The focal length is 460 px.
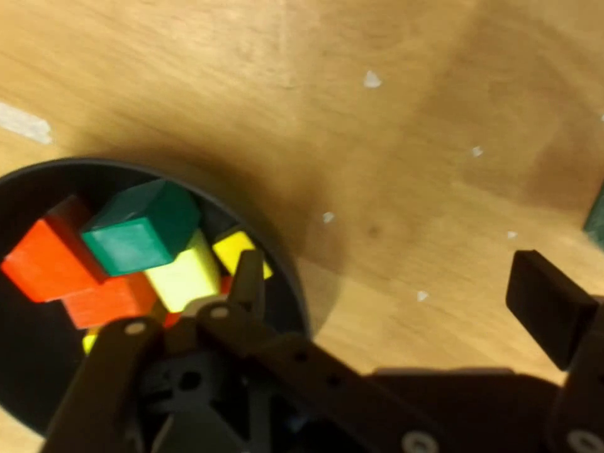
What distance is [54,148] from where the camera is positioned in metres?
0.245

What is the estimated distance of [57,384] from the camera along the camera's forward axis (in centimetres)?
25.5

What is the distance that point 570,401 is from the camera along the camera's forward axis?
76 millimetres

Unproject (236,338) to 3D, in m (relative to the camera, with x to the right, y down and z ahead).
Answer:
(-0.015, 0.025, 0.104)

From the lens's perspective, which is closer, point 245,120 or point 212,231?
point 245,120

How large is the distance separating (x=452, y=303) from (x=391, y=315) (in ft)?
0.116

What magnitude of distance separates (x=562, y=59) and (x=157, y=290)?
22.0 cm

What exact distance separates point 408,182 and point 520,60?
0.074 metres

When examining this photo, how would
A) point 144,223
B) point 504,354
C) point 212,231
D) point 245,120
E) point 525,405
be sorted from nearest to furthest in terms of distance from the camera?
point 525,405 → point 144,223 → point 245,120 → point 212,231 → point 504,354

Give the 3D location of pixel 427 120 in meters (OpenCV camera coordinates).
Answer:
(0.061, -0.051, 0.222)

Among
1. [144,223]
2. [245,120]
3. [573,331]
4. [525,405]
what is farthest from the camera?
[245,120]

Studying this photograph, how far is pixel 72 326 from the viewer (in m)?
0.269

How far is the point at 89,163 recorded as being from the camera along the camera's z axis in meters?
0.174

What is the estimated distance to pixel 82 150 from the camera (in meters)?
0.243

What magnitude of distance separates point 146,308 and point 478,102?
0.634ft

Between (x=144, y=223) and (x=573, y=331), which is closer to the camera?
(x=573, y=331)

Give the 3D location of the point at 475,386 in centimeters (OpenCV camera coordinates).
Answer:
(3.5, 3.2, 9.1)

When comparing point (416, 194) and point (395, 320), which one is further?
point (395, 320)

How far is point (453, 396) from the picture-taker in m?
0.088

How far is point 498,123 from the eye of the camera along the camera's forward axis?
22.0 centimetres

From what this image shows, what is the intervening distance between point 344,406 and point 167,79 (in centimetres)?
19.3

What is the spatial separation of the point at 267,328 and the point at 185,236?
12.7 cm

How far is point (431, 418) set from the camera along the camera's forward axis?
0.077 metres
